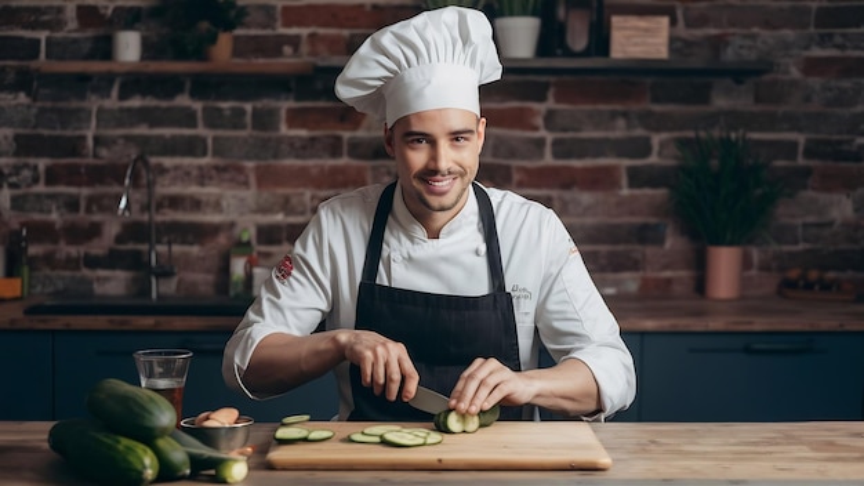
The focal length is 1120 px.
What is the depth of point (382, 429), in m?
1.87
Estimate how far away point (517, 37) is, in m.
3.72
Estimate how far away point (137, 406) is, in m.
1.63
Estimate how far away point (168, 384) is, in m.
1.82
